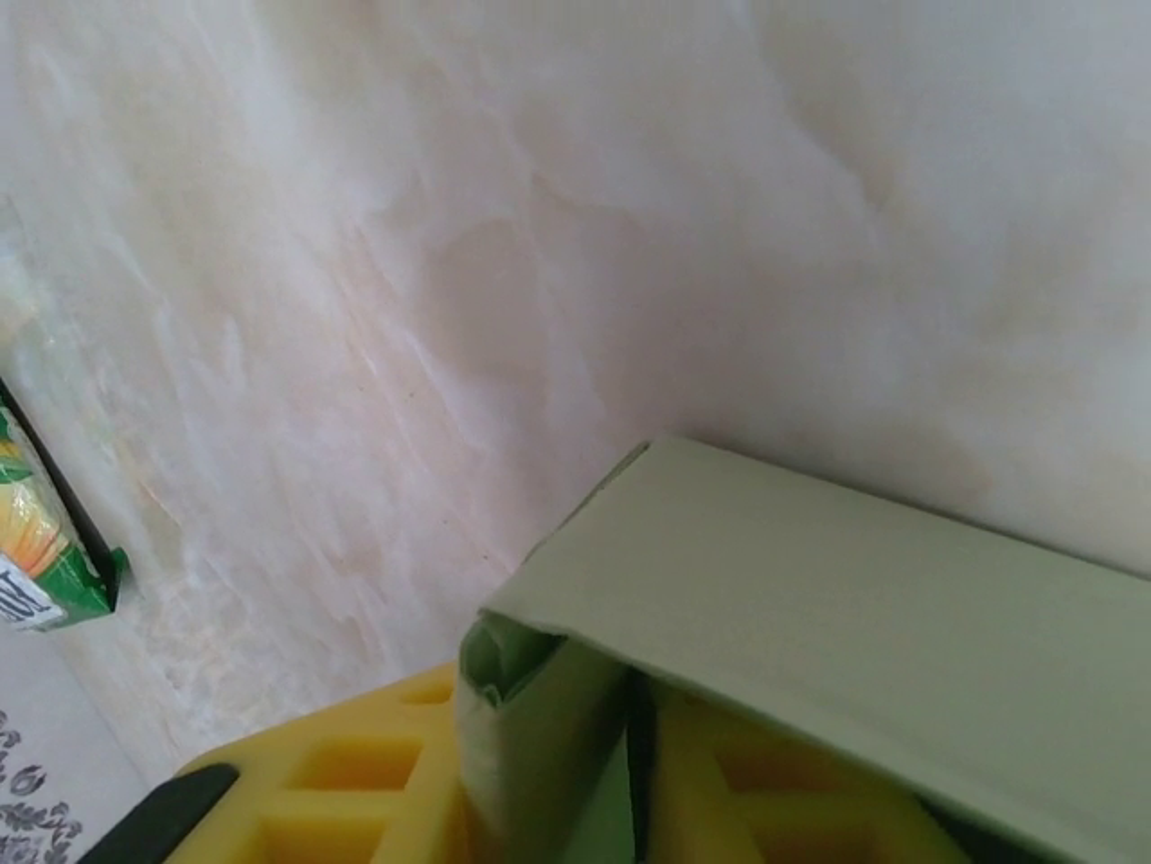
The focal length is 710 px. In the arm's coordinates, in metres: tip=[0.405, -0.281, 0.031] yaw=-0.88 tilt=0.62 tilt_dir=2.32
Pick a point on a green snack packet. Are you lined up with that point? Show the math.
Green snack packet: pixel (58, 567)
Going straight down, the gripper lands at: (634, 625)
Offset right in the picture ≈ -0.204 m
Offset up in the picture ≈ -0.073 m, after correcting for the viewing angle (in raw pixels, the point is above the landing spot)
Picture right, in the arm's axes = (cos(yaw), sin(yaw)) = (cos(-0.88), sin(-0.88)) = (0.637, -0.771)
Picture up, in the arm's axes = (-sin(yaw), cos(yaw)) = (0.771, 0.637)
Move = offset right * picture right + offset up * picture up = -0.204 * (0.637, -0.771) + (-0.073) * (0.771, 0.637) = (-0.186, 0.111) m
Target = tip + move = (0.405, -0.281) + (-0.186, 0.111) = (0.219, -0.170) m
Length of the move = sqrt((-0.186)^2 + 0.111^2) = 0.217 m
Lined up (within 0.02 m)? 0.217 >= 0.02, so no
